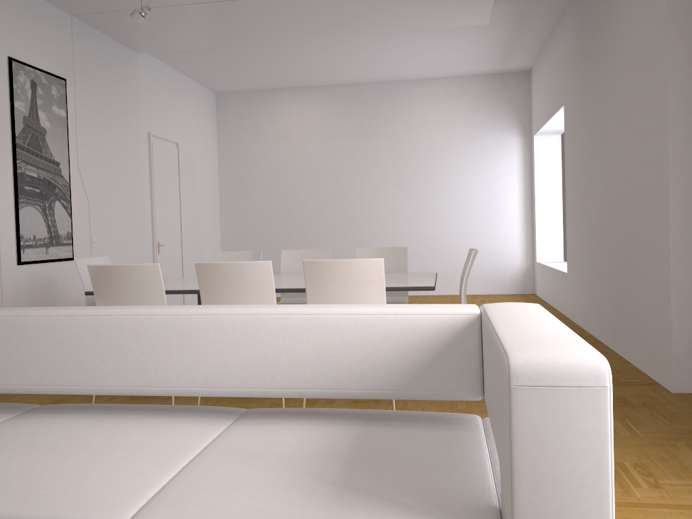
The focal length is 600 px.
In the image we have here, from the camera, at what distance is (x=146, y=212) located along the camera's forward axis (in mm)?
7741

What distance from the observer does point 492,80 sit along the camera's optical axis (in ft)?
31.1

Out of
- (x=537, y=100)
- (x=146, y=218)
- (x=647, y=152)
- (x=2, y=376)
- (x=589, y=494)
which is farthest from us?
(x=537, y=100)

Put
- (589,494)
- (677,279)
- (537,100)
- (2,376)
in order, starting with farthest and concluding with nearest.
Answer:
(537,100), (677,279), (2,376), (589,494)

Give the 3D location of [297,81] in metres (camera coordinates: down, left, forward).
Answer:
(-2.65, 0.78, 9.59)

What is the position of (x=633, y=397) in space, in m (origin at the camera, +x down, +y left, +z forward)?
(0.93, -1.78, 3.71)

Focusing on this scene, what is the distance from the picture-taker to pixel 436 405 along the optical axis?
3684 mm

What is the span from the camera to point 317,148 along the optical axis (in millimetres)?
9964

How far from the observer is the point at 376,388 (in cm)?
173

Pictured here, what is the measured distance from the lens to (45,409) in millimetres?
1995

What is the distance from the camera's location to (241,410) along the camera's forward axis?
1.94 meters

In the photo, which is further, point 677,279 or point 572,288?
point 572,288

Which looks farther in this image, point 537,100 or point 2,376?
point 537,100

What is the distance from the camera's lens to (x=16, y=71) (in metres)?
5.17

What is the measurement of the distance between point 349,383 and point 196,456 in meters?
0.46

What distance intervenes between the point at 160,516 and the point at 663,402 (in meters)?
3.32

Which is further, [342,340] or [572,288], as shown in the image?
[572,288]

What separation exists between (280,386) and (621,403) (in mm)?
2646

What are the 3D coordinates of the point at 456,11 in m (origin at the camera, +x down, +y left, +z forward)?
(-2.44, -1.15, 6.21)

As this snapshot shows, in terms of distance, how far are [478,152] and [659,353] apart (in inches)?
235

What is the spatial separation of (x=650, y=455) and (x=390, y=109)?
7.70 metres

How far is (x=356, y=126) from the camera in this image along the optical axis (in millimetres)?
9855

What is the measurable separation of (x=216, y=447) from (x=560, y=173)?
336 inches
